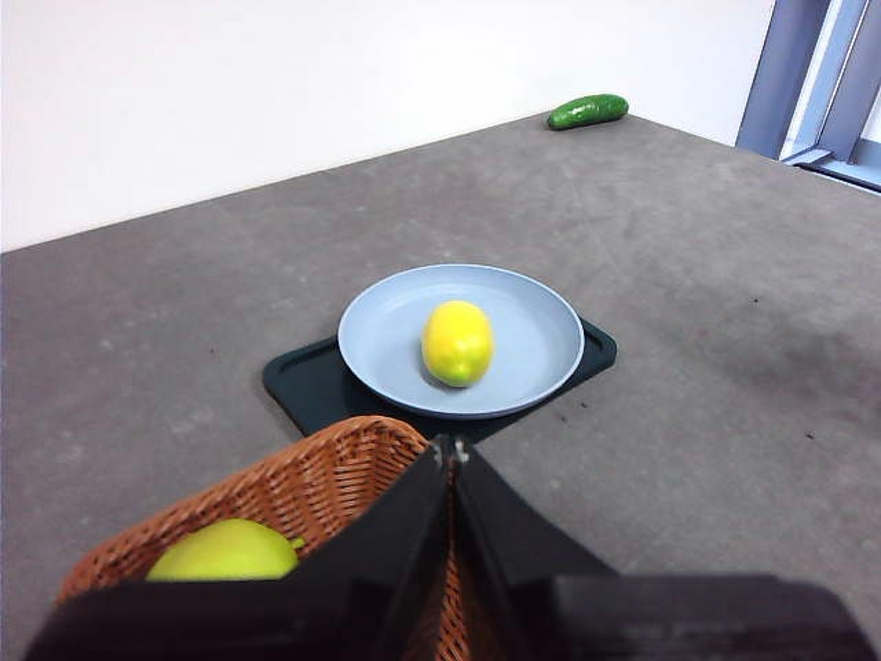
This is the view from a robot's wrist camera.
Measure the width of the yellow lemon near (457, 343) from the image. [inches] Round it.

roughly 2in

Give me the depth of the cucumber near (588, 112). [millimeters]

Estimated at 1032mm.

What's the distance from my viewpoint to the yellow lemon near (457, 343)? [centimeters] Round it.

Maybe 46cm.

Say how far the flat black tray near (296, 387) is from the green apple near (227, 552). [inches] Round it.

approx 9in

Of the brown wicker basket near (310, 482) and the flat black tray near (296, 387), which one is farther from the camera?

The flat black tray is further away.

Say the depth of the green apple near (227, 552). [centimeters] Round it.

The depth is 29cm.

